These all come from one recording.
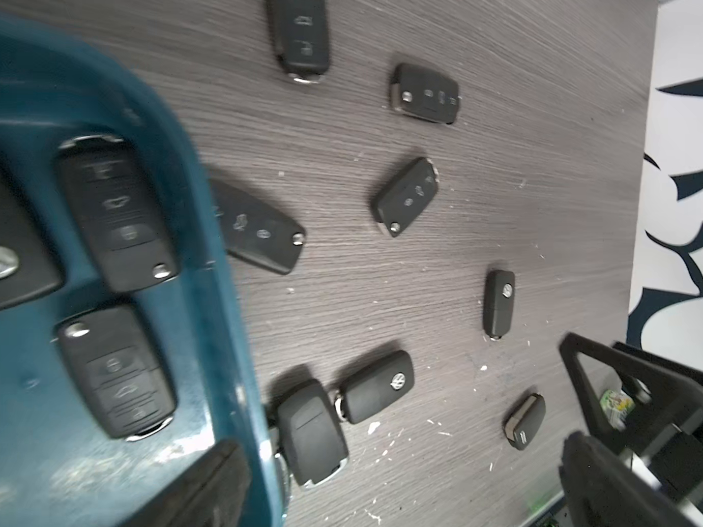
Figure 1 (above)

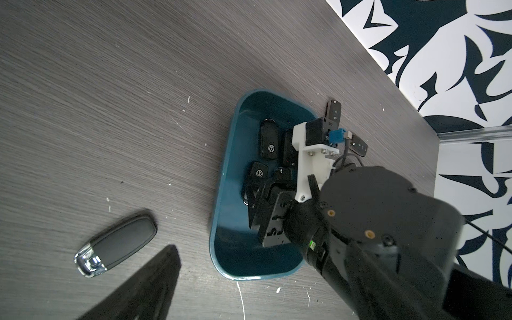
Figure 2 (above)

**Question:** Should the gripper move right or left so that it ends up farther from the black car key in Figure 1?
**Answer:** Right

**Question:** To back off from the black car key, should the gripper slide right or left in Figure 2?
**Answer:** Right

